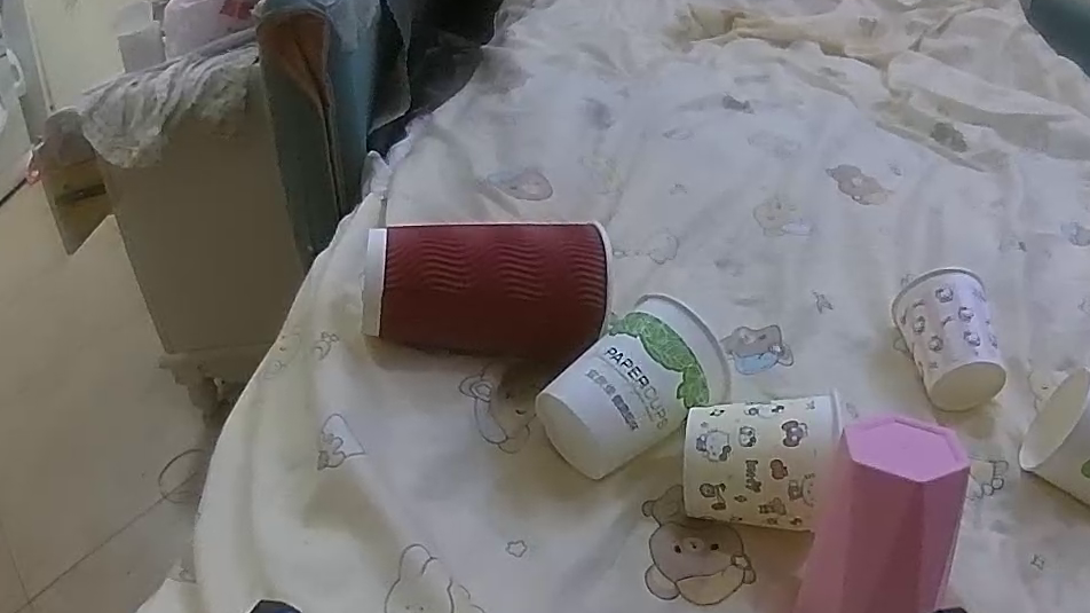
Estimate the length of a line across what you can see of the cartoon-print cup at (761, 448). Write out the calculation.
Physical size ≈ 5.7 cm
Edges: (753, 526), (767, 401)
Size in pixels = √((767 - 753)² + (526 - 401)²) = 126 px
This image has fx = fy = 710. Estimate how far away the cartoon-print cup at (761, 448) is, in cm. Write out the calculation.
Depth = focal length · physical size / size in pixels = 710 · 5.7 / 126 = 32.1 cm
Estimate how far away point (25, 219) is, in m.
1.702
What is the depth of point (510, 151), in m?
0.565
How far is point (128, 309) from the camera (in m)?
1.303
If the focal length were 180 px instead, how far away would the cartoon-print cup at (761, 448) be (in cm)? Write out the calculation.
Depth = focal length · physical size / size in pixels = 180 · 5.7 / 126 = 8.1 cm
